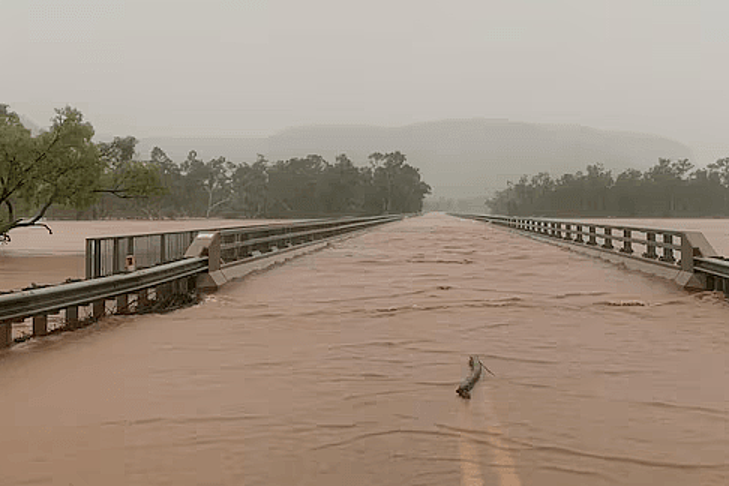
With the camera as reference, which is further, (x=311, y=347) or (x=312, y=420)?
(x=311, y=347)

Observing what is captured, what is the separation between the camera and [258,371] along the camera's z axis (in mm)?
8545

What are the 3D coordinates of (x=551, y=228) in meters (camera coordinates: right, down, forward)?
(10.30, -0.77, 42.32)

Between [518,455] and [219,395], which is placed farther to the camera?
[219,395]

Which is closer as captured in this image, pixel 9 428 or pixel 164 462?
pixel 164 462

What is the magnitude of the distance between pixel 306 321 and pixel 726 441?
7739mm

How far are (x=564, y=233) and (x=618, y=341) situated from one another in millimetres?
26547

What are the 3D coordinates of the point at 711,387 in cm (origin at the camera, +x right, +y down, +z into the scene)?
(335, 140, 730)

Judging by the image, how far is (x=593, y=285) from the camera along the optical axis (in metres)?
17.5

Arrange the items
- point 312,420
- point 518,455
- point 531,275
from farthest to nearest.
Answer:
point 531,275 → point 312,420 → point 518,455

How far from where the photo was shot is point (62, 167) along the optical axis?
136 ft

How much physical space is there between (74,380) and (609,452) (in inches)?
216

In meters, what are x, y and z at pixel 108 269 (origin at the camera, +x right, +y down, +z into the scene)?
(-5.00, 0.52, 15.95)

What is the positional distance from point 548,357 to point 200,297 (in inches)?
358

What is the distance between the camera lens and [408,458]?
532 cm

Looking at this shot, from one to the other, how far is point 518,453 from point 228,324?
24.7 feet

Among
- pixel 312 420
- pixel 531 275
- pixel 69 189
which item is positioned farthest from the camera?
pixel 69 189

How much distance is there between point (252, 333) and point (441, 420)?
5384mm

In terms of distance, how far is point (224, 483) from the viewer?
4873 mm

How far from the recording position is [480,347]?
9938 millimetres

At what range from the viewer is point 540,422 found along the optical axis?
20.4 ft

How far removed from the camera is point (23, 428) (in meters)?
6.42

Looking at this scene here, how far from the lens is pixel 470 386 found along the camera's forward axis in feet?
24.2
